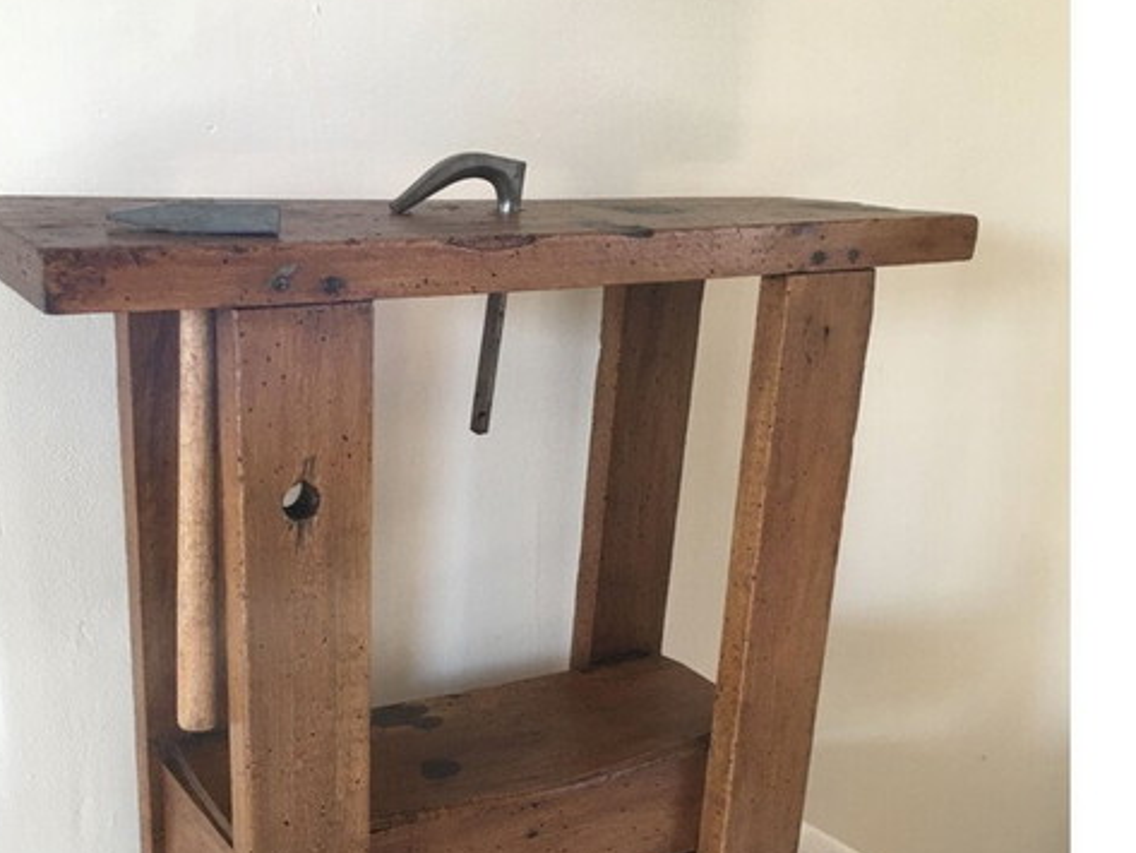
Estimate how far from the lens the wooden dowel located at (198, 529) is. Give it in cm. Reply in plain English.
The depth of the wooden dowel located at (198, 529) is 115.8 cm.
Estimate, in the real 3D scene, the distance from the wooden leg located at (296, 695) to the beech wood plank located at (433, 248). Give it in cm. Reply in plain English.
The wooden leg located at (296, 695) and the beech wood plank located at (433, 248) sit about 24.4 cm from each other.
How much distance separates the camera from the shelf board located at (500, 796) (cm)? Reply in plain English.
The shelf board located at (500, 796) lies at roughly 129.3 cm from the camera.
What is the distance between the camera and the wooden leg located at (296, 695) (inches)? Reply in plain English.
The wooden leg located at (296, 695) lies at roughly 46.2 in from the camera.
